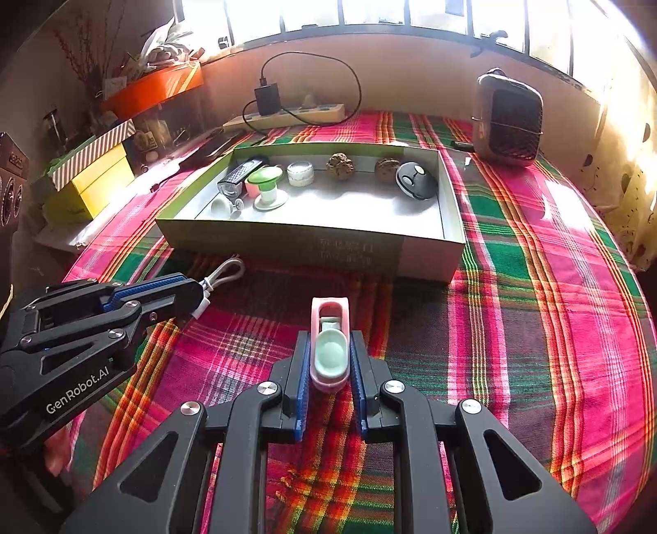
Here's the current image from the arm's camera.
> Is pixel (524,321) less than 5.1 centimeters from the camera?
no
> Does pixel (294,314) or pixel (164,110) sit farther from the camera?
pixel (164,110)
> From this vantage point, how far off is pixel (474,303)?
14.3 centimeters
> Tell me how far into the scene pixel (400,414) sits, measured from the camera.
6.7 centimeters
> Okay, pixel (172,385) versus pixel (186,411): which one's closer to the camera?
pixel (186,411)
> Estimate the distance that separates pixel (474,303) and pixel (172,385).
19.7 centimeters
